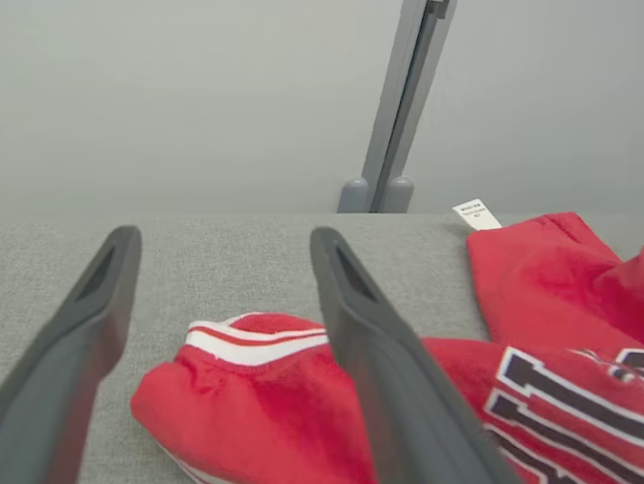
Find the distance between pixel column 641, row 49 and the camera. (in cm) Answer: Around 63.6 cm.
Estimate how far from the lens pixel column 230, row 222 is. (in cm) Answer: About 35.6 cm from the camera.
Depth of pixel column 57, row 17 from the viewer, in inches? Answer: Pixel column 57, row 17 sits about 17.4 in away.
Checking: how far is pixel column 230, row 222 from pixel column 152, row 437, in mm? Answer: That's roughly 192 mm.
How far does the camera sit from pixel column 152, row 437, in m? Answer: That's 0.195 m.
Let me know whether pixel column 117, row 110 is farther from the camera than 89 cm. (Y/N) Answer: N
